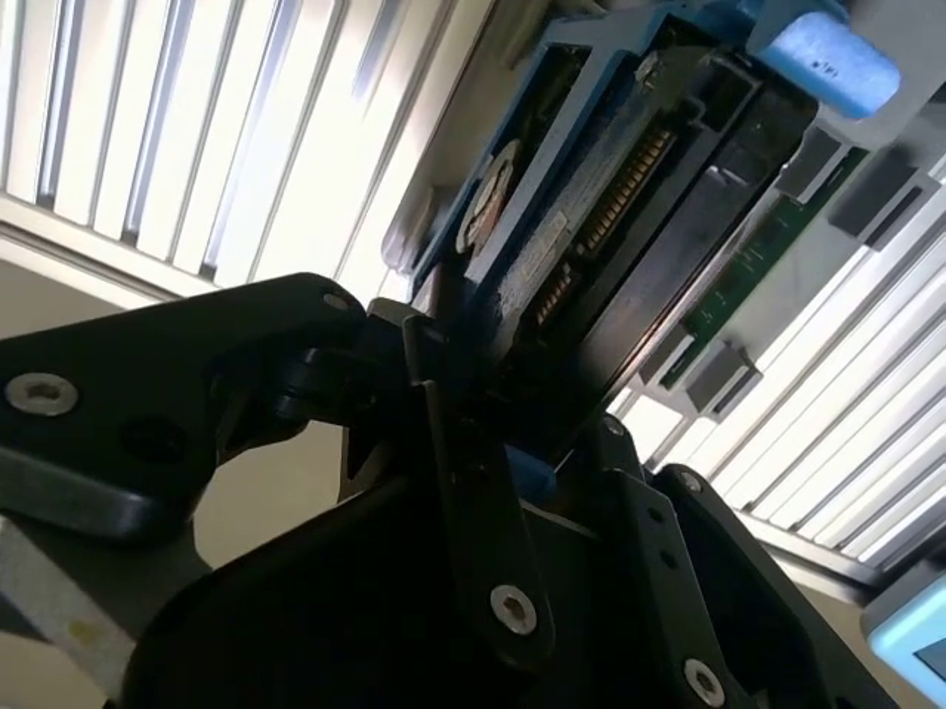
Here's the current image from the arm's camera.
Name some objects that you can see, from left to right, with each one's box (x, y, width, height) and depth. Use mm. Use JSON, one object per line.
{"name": "green circuit board", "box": [661, 148, 207, 240], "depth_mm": 262}
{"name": "light blue device", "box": [862, 558, 84, 148], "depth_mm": 373}

